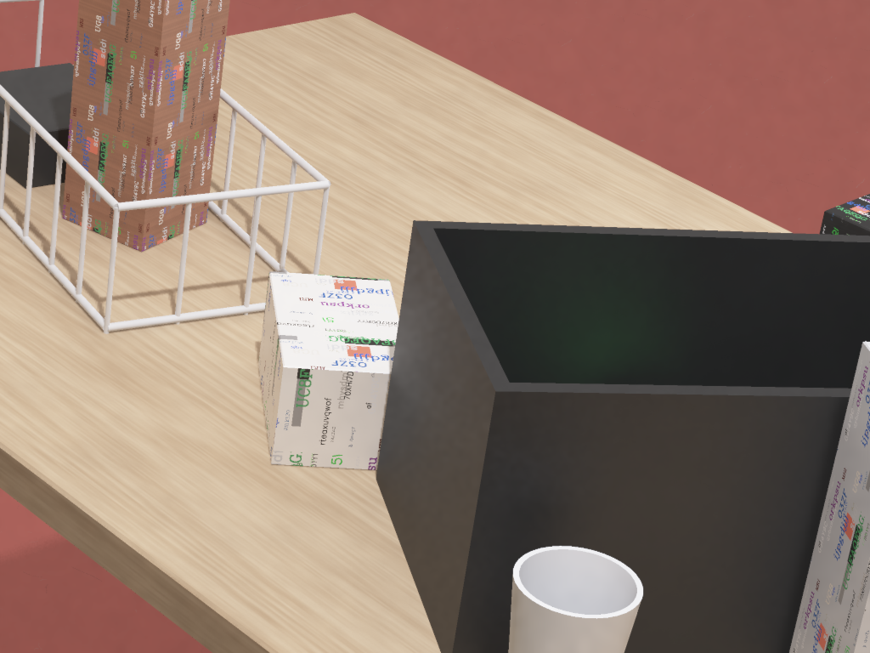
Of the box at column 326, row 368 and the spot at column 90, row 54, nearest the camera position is the box at column 326, row 368.
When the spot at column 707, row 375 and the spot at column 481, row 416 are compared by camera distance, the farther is the spot at column 707, row 375.
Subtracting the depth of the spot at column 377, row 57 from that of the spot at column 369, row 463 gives -0.63 metres.
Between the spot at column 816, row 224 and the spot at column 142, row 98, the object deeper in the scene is the spot at column 816, row 224.
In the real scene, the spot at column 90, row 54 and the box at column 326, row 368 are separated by 0.35 metres, point to point.
